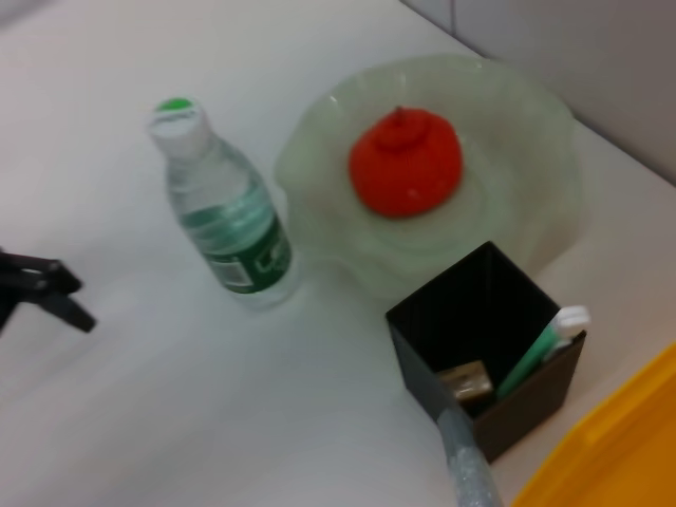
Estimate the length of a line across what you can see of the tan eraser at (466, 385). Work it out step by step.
Real span ≈ 2.3 cm
Opposite edges: (460, 366), (472, 401)
Span in pixels = √((472 − 460)² + (401 − 366)²) = 37 px
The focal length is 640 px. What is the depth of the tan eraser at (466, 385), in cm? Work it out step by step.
Distance from the camera = focal length × real span / span in pixels = 640 × 2.3 / 37 = 39.8 cm
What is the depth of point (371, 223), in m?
0.500
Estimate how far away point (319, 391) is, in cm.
43.7
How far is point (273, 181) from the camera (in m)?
0.549
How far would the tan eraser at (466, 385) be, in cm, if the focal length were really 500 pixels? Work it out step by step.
Distance from the camera = focal length × real span / span in pixels = 500 × 2.3 / 37 = 31.1 cm
